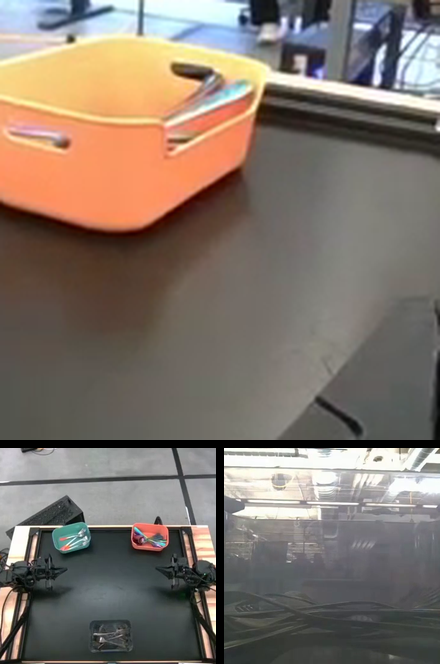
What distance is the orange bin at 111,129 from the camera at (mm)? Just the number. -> 489
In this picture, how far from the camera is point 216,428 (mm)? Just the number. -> 362
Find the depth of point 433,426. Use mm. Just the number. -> 69
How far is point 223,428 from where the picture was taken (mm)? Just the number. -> 363
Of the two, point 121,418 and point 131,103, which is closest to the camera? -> point 121,418
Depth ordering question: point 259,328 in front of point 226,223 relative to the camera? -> yes
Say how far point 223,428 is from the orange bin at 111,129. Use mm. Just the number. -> 200
